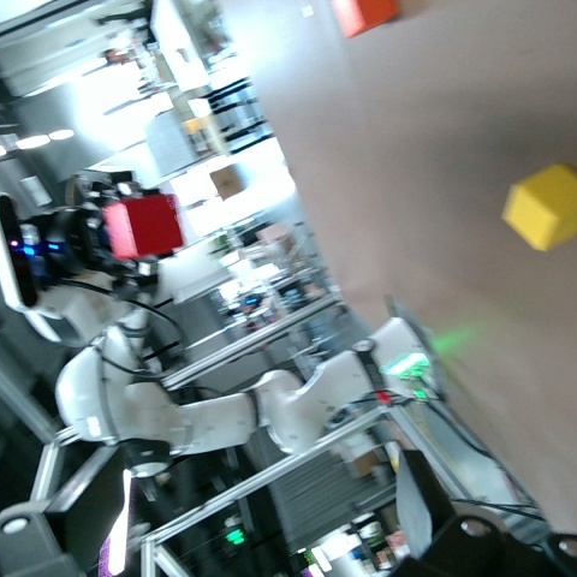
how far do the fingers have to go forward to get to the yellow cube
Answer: 24.8 cm
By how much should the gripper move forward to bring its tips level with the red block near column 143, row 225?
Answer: 18.2 cm
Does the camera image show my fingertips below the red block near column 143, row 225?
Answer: Yes
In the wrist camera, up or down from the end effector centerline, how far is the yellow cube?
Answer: Up: 10.7 cm
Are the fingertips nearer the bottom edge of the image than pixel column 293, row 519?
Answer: No
